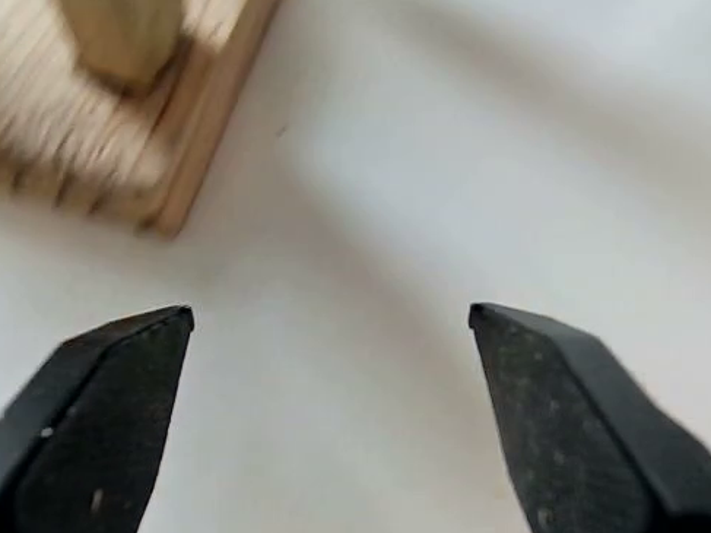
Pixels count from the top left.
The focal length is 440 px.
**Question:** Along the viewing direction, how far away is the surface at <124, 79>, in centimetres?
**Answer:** 14.6 centimetres

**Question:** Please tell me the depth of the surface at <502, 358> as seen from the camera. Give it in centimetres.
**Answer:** 8.6 centimetres

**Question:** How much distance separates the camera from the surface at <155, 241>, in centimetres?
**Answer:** 14.2 centimetres

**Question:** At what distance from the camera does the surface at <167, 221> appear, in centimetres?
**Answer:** 14.0 centimetres

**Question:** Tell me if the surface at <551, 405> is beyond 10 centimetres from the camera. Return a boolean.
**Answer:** false

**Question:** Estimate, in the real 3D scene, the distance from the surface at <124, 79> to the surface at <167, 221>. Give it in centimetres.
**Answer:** 4.9 centimetres

